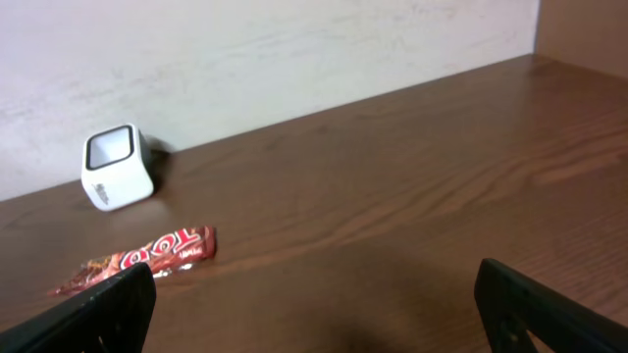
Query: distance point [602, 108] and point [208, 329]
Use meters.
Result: about 0.535 m
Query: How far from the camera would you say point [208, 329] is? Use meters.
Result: about 0.272 m
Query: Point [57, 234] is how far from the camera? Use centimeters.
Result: about 45.7 cm
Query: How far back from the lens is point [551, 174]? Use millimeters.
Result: about 332 mm
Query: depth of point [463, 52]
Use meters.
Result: about 0.597 m
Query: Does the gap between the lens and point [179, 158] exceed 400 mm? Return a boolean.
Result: true
